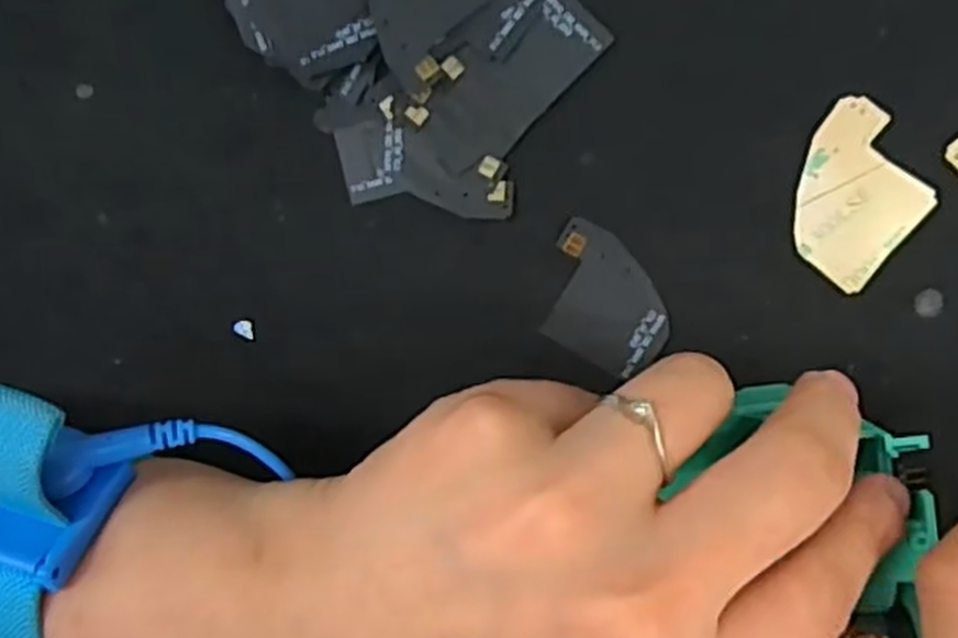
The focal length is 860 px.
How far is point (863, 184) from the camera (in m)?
0.209
